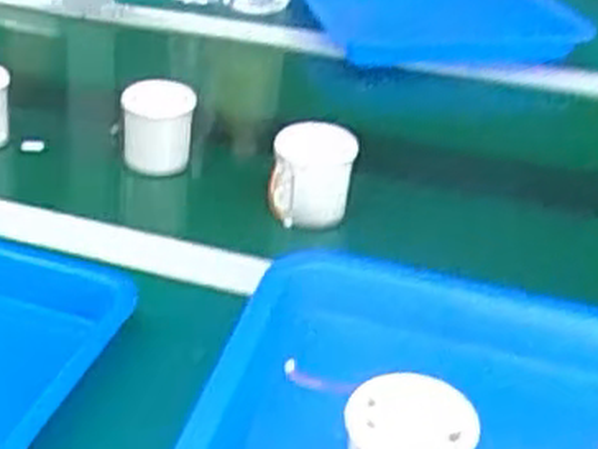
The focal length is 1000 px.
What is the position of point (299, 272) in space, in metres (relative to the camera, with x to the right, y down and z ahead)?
(-0.002, 0.028, 0.610)

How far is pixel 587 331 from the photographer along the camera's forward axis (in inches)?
23.46

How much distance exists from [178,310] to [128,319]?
0.033 meters

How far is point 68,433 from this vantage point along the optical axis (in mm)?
501

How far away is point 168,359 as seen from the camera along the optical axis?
0.561 meters

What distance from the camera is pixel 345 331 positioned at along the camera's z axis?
0.593 metres

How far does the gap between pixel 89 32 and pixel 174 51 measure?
0.096 meters

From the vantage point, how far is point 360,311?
23.64 inches

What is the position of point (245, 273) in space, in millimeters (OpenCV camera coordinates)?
(-38, 33, 681)

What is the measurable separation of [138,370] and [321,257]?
0.140 m

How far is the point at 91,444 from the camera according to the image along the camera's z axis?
497mm

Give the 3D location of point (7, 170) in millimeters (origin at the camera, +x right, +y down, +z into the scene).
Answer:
(-238, -44, 785)

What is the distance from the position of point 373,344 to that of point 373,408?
0.118 metres

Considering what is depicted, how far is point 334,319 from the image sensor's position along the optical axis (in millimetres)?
597

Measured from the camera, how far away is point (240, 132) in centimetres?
111.9

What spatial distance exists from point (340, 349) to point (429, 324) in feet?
0.176

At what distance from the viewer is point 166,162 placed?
77.3 cm
